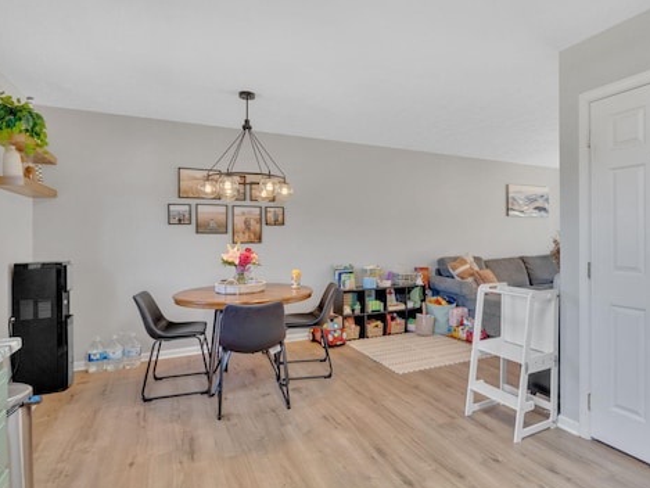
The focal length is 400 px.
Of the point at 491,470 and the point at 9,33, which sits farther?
the point at 9,33

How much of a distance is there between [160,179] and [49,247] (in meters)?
1.10

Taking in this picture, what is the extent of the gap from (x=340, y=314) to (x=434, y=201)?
6.84 feet

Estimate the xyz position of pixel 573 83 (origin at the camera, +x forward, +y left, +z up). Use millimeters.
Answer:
(2307, -1544, 996)

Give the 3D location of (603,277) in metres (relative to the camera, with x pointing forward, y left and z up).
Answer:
(2.16, -1.62, -0.20)

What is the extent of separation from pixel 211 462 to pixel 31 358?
1.94 metres

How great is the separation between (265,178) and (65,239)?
189 cm

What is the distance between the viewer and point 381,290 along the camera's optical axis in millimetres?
4911

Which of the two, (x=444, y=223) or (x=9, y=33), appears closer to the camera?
(x=9, y=33)

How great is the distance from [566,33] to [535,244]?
4.70m

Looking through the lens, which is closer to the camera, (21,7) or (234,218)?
(21,7)

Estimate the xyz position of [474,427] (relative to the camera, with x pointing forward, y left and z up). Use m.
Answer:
(2.45, -0.95, -1.16)

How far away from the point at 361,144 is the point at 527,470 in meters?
3.87

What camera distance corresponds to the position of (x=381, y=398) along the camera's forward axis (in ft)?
9.79

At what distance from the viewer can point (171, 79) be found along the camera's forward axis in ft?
10.2

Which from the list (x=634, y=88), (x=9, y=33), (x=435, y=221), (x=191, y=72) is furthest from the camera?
(x=435, y=221)

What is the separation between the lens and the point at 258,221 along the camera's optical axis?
4495 mm

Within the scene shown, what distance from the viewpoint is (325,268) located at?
481 cm

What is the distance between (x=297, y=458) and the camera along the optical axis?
2.24 meters

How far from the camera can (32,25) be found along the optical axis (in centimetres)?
240

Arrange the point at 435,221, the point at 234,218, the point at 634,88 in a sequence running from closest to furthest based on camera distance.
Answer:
the point at 634,88
the point at 234,218
the point at 435,221

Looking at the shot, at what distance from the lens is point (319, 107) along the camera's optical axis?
12.0ft

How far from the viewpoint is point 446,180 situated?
548 cm
